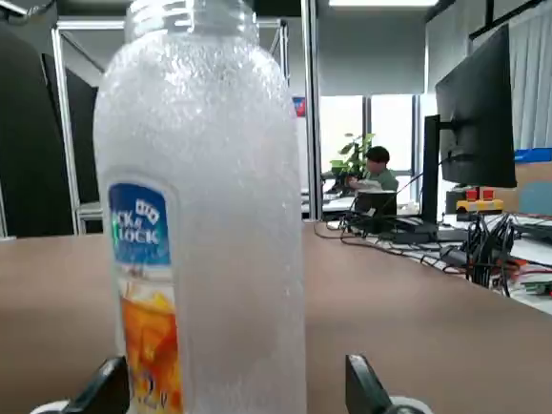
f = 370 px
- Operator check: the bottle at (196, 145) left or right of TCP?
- left
